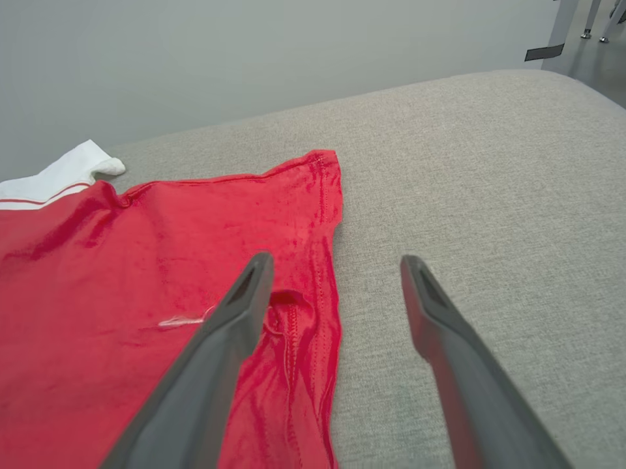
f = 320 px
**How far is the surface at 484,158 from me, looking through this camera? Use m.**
Approximately 0.260 m.

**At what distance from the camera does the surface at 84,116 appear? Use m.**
Approximately 0.611 m.

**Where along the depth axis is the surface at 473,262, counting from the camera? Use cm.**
Approximately 19.8 cm.

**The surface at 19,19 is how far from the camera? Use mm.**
Approximately 482 mm.

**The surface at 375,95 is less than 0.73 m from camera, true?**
Yes.

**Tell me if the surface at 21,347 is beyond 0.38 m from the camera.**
No.

